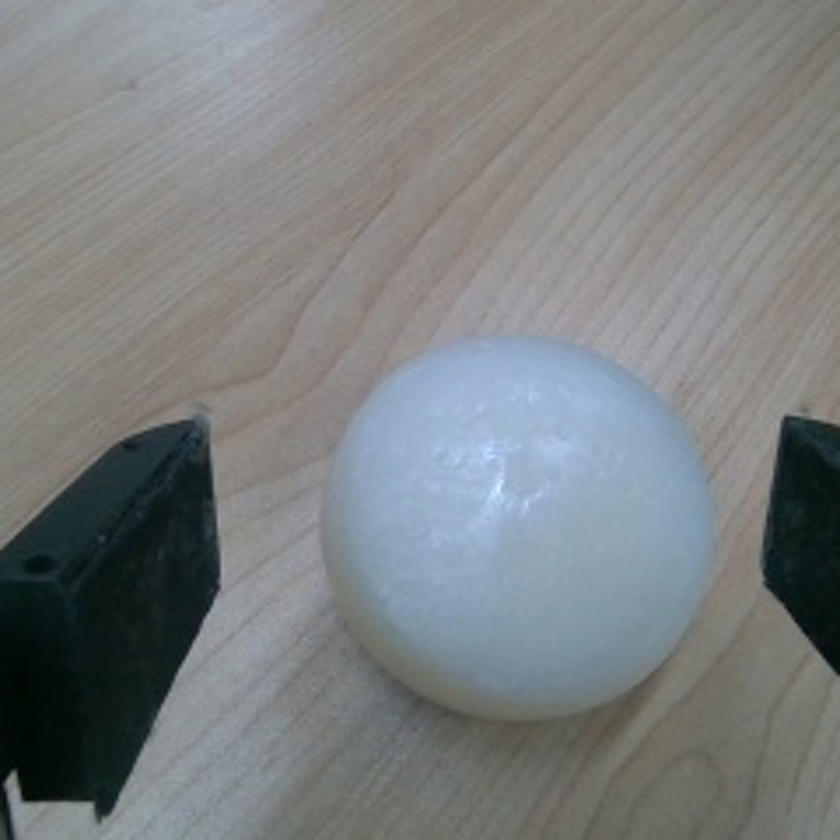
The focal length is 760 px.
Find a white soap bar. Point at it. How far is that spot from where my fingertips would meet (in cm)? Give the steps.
Where the fingertips would meet: pixel (478, 470), depth ≈ 11.4 cm
White soap bar: pixel (519, 526), depth ≈ 11.7 cm
Forward = object depth - fingertip depth = 11.7 - 11.4 = 0.3 cm
Right of the fingertips ≈ 0.7 cm
Down from the fingertips ≈ 0.9 cm
Straight-line distance = √(forward² + right² + down²) = √(0.3² + 0.7² + 0.9²) = 1.2 cm
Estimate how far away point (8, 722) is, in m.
0.065
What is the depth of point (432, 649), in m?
0.113
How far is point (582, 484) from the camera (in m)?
0.120
